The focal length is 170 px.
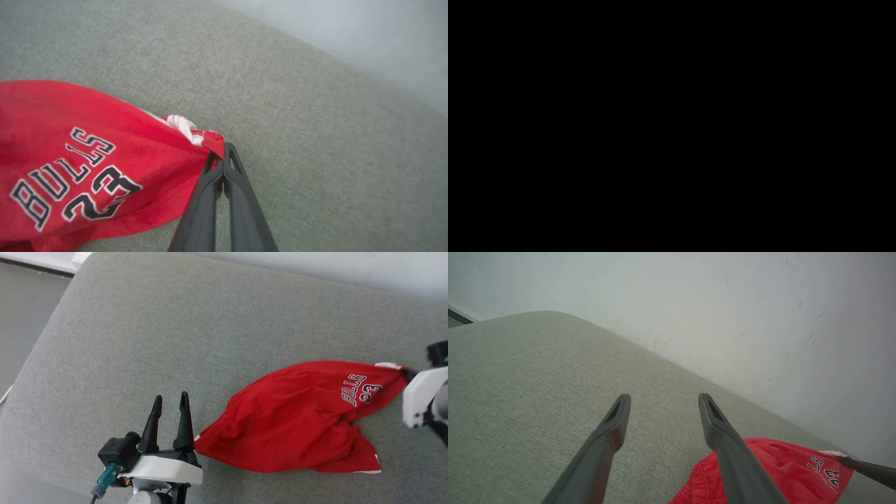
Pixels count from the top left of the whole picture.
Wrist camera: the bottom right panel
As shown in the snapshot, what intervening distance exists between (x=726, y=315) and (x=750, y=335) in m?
0.090

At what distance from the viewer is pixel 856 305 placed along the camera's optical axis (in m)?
0.403

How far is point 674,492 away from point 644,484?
0.110 ft

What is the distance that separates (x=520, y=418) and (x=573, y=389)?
0.068m

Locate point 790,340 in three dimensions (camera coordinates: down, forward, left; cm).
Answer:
(-9.1, 47.9, -33.8)

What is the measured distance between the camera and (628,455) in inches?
7.61

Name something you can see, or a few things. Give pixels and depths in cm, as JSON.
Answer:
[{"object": "wall", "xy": [728, 304], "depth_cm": 47.8}]

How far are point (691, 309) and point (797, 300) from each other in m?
0.275

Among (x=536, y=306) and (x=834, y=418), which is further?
(x=536, y=306)

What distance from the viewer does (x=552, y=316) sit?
16.51 inches

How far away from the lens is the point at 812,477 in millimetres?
219

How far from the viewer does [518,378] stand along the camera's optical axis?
8.67 inches

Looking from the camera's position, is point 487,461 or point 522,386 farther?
point 522,386

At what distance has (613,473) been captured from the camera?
0.175 metres

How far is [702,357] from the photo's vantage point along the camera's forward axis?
22.35 inches

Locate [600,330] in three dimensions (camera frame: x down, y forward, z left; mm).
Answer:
(-113, 453, 183)

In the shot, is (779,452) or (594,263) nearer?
(779,452)

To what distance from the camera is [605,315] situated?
58.6cm
